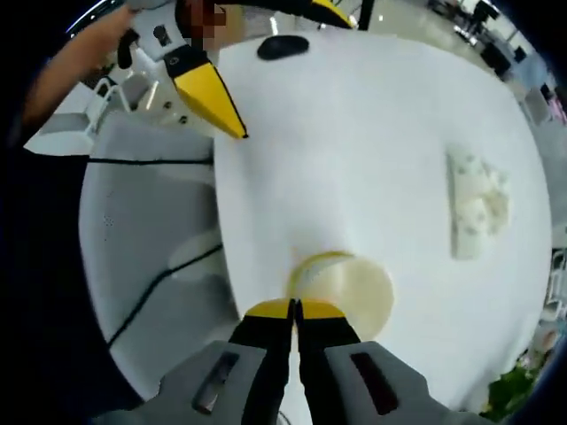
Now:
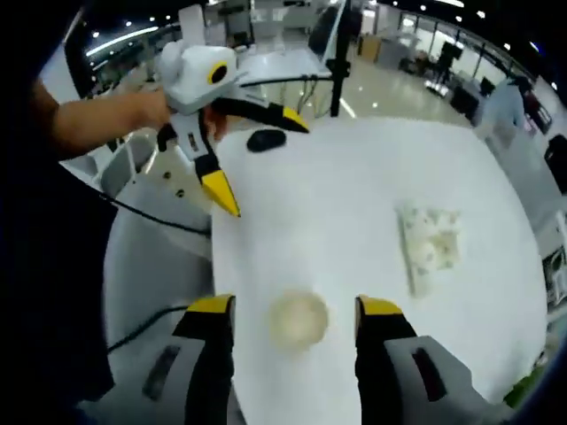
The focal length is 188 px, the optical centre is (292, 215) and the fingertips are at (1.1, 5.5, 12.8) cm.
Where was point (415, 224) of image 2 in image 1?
[470, 172]
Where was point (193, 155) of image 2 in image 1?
[161, 52]
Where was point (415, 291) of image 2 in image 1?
[458, 251]
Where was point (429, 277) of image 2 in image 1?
[479, 239]
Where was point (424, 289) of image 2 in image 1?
[471, 252]
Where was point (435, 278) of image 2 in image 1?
[485, 242]
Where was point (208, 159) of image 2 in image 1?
[185, 51]
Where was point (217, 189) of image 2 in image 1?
[202, 96]
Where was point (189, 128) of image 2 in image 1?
[157, 22]
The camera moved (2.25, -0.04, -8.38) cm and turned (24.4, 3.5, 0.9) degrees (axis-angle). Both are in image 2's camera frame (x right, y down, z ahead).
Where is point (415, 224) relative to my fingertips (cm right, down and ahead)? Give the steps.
Same point in image 1: (470, 172)
Lens distortion: too large to triangulate
Estimated depth: about 27.7 cm
Right of the camera: about 21.4 cm
Down from the camera: about 1.6 cm
From the fingertips = (right, down, depth) - fingertips = (21.4, 1.6, 27.7) - (1.1, 5.5, 12.8) = (20.3, -3.9, 14.9) cm
Between the fingers? no
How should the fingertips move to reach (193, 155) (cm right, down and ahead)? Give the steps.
Same point in image 1: (161, 52)
Lens distortion: too large to triangulate
Estimated depth: about 15.2 cm
Right of the camera: about -9.3 cm
Down from the camera: about -5.6 cm
From the fingertips = (right, down, depth) - fingertips = (-9.3, -5.6, 15.2) - (1.1, 5.5, 12.8) = (-10.4, -11.1, 2.4) cm
Between the fingers? no
